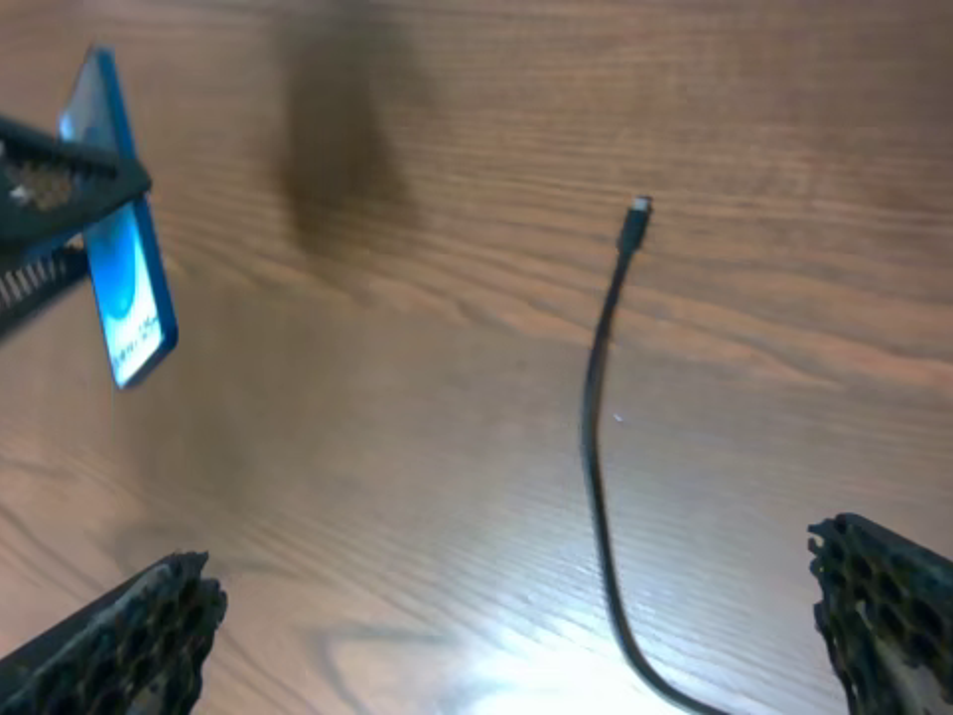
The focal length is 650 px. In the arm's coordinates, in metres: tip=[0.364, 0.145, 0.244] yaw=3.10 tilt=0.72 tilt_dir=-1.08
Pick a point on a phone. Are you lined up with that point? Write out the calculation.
Phone: pixel (130, 279)
Going straight down, the gripper lands at: (698, 503)
Error right in the picture ≈ -0.234 m
Error up in the picture ≈ 0.104 m
Picture right, in the arm's axes = (cos(yaw), sin(yaw)) = (cos(3.10), sin(3.10)) = (-0.999, 0.042)
Picture up, in the arm's axes = (-sin(yaw), cos(yaw)) = (-0.042, -0.999)
Move = error right × picture right + error up × picture up = -0.234 × (-0.999, 0.042) + 0.104 × (-0.042, -0.999) = (0.229, -0.114) m
Target = tip + move = (0.364, 0.145) + (0.229, -0.114) = (0.593, 0.031) m
Length of the move = √(0.229² + (-0.114)²) = 0.256 m
Lined up (within 0.02 m)? 0.256 ≥ 0.02, so no
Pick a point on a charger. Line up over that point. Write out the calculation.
Charger: pixel (592, 429)
Going straight down, the gripper lands at: (698, 503)
Error right in the picture ≈ -0.053 m
Error up in the picture ≈ 0.038 m
Picture right, in the arm's axes = (cos(yaw), sin(yaw)) = (cos(3.10), sin(3.10)) = (-0.999, 0.042)
Picture up, in the arm's axes = (-sin(yaw), cos(yaw)) = (-0.042, -0.999)
Move = error right × picture right + error up × picture up = -0.053 × (-0.999, 0.042) + 0.038 × (-0.042, -0.999) = (0.051, -0.040) m
Target = tip + move = (0.364, 0.145) + (0.051, -0.040) = (0.415, 0.105) m
Length of the move = √(0.051² + (-0.040)²) = 0.065 m
Lined up before moving (within 0.02 m)? 0.065 ≥ 0.02, so no
